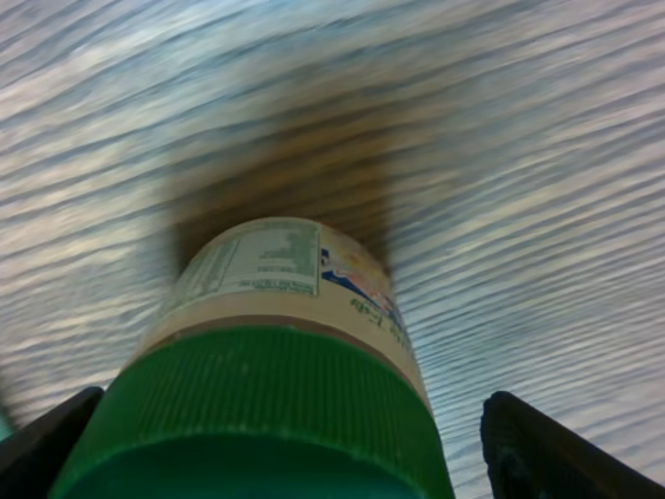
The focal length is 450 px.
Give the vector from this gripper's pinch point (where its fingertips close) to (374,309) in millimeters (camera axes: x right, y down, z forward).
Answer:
(15, -21, 9)

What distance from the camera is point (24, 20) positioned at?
109 mm

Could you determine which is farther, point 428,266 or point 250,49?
point 428,266

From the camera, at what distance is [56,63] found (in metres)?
0.113

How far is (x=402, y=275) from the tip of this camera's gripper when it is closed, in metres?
0.059

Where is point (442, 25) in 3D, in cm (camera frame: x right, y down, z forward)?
(2.8, -5.7, 11.4)

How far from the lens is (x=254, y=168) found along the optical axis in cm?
12.6

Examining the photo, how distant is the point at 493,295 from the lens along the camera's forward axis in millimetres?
144

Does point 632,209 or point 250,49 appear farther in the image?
point 632,209

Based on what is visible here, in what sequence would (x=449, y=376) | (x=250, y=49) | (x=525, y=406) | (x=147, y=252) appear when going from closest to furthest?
(x=525, y=406)
(x=250, y=49)
(x=147, y=252)
(x=449, y=376)

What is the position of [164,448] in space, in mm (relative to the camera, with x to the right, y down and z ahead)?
(-24, 28, 62)

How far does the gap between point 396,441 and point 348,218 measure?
73 mm

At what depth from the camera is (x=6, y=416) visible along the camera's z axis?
0.513 feet

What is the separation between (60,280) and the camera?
13.7 cm

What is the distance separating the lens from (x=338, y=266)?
112 millimetres

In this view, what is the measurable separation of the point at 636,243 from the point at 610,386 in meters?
0.053

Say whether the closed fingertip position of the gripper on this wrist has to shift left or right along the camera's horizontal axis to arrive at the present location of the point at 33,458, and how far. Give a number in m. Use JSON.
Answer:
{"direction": "left", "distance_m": 0.039}

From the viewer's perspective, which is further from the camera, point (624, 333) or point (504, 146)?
point (624, 333)

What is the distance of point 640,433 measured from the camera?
16.7 cm

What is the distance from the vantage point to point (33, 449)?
0.208 ft

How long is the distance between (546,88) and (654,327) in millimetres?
88

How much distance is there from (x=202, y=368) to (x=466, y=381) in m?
0.110

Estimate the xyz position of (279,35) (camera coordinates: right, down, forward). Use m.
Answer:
(-0.014, -0.055, 0.113)

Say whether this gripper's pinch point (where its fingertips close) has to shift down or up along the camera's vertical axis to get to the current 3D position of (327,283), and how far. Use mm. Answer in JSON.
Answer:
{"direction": "up", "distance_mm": 27}

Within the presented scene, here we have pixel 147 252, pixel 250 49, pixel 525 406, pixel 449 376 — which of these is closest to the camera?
pixel 525 406

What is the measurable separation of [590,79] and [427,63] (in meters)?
0.044

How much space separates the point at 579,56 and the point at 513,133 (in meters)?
0.024
